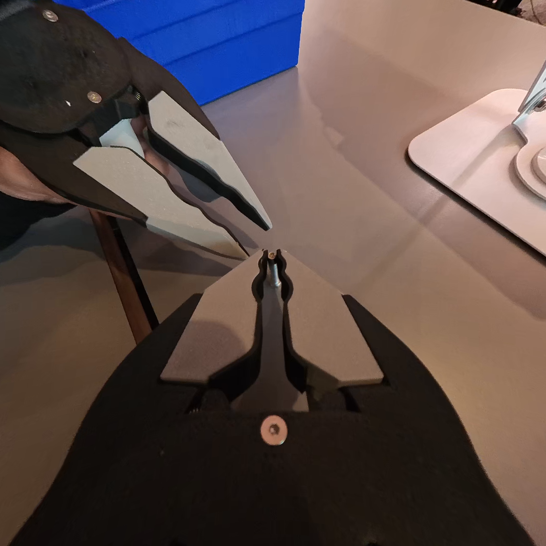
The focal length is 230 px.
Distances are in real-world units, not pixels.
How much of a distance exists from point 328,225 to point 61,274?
24.0 cm

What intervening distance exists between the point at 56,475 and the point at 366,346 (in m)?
0.207

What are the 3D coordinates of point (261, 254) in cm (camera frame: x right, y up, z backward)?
(-0.6, 1.0, -12.4)

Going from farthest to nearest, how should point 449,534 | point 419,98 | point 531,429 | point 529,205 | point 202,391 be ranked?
1. point 419,98
2. point 529,205
3. point 531,429
4. point 202,391
5. point 449,534

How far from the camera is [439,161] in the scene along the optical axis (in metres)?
0.216

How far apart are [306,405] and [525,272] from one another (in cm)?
18.7

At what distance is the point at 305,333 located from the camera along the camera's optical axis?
3.06 inches

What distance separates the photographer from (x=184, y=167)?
0.482 feet

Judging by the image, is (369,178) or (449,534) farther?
(369,178)

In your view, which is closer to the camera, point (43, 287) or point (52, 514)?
point (52, 514)

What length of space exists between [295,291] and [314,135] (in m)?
0.224

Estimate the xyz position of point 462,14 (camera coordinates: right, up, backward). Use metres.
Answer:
(0.272, 0.370, -0.328)

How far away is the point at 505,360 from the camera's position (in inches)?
5.78

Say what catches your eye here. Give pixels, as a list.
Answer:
- small silver bolt (273, 276)

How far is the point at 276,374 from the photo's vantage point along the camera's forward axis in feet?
0.508

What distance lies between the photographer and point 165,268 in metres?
0.197

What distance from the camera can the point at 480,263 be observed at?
175mm

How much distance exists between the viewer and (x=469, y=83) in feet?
0.867
